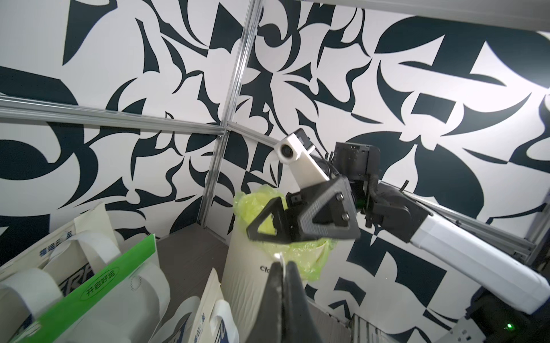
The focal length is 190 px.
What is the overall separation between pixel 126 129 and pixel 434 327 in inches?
41.83

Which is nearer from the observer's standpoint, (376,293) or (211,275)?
(211,275)

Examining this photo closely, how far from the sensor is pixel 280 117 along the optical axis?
0.745 metres

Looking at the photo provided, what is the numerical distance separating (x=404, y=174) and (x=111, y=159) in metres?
0.843

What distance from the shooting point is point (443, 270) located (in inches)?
22.79

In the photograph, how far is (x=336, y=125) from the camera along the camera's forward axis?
2.196 ft

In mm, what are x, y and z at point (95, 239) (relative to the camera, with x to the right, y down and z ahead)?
(-280, 106, 291)

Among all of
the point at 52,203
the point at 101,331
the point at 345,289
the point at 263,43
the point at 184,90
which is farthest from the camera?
the point at 263,43

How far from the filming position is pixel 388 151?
61.4 cm

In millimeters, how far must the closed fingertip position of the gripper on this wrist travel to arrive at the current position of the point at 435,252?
303

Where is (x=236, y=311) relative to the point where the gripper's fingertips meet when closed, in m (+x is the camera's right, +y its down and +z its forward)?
(-0.108, 0.290, 0.379)

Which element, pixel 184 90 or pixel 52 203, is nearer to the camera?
pixel 52 203

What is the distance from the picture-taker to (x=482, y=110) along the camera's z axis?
1.711 ft

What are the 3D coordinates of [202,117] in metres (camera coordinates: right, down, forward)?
(-0.295, -0.168, 0.724)

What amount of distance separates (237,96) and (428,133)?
0.691m

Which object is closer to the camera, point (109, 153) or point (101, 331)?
point (101, 331)

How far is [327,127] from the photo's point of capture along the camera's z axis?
0.681 metres

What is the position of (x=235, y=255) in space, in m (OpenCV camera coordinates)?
(-0.109, 0.207, 0.470)

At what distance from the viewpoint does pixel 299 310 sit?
0.212 ft

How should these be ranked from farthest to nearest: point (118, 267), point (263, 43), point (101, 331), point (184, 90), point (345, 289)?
point (263, 43) > point (345, 289) > point (184, 90) > point (118, 267) > point (101, 331)

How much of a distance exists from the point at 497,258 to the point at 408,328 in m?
0.534

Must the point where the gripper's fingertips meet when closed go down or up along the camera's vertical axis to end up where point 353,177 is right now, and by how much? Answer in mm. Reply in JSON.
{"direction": "up", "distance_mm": 32}

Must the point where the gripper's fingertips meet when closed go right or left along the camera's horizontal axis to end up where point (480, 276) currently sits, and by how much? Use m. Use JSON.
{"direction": "right", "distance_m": 0.286}

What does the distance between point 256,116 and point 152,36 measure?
15.44 inches

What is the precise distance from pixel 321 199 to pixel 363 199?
147mm

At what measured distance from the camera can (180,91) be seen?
1.998 feet

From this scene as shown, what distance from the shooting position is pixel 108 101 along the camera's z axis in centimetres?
45.7
